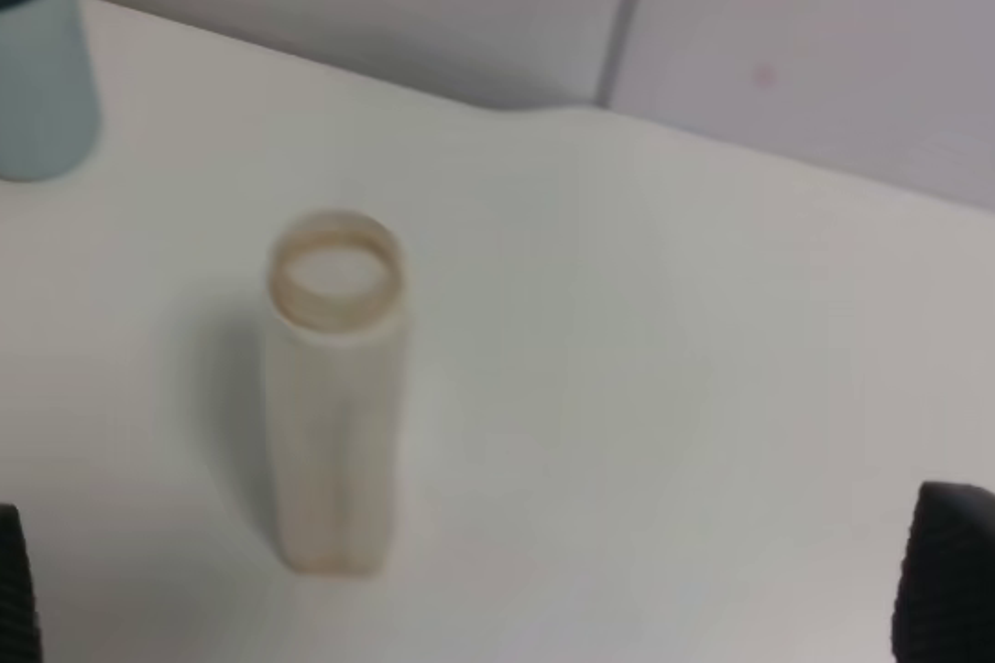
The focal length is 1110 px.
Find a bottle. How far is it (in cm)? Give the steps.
Location: (334, 411)
Endpoints: (263, 387), (402, 397)
Size in pixels = sqrt((402 - 263)^2 + (397 - 387)^2) = 139 px
True size ≈ 4.1 cm
Distance from the camera = focal length * true size / size in pixels = 1110 * 4.1 / 139 = 32.7 cm
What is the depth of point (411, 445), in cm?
43.3
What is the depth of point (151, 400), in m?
0.44
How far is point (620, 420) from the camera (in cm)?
44.8
